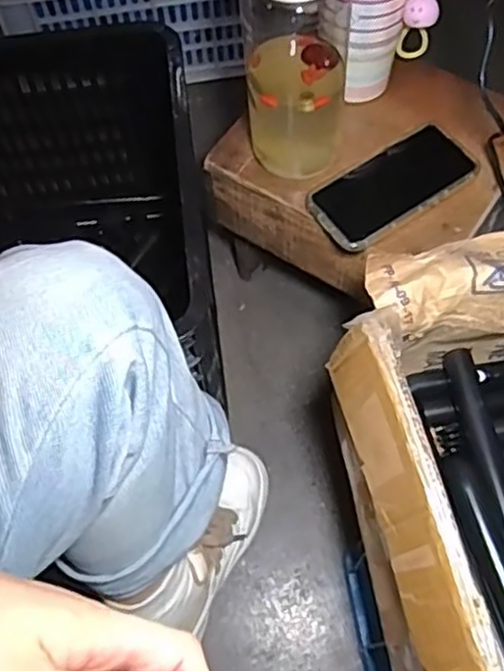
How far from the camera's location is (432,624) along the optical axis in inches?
16.95

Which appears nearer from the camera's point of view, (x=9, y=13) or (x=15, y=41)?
(x=15, y=41)

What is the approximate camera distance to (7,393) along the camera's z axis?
0.384m

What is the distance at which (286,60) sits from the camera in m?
0.609

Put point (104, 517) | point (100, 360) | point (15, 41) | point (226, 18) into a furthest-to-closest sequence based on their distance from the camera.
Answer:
point (226, 18) → point (15, 41) → point (104, 517) → point (100, 360)

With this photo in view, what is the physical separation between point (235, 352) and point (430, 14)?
0.455 meters

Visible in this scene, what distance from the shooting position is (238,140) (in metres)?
0.701

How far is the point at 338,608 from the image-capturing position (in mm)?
757

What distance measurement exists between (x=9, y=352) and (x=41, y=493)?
87mm

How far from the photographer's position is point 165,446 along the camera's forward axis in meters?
0.486

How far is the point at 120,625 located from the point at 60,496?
136 millimetres

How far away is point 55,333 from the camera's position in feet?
1.269

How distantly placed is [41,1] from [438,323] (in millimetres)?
696

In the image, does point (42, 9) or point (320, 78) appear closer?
point (320, 78)

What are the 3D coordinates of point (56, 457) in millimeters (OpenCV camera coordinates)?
(-111, 69, 404)

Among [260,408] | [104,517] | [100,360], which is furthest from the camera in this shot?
[260,408]

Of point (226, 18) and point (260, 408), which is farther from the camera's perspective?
point (226, 18)

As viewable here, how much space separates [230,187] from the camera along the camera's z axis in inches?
28.09

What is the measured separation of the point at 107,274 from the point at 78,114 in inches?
17.71

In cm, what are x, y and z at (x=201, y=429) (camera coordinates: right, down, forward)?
(-4.0, 7.3, 55.7)

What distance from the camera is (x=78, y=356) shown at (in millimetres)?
389

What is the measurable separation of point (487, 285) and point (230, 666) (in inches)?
19.02

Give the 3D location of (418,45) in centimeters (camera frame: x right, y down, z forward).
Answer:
(16.8, -29.3, 68.4)
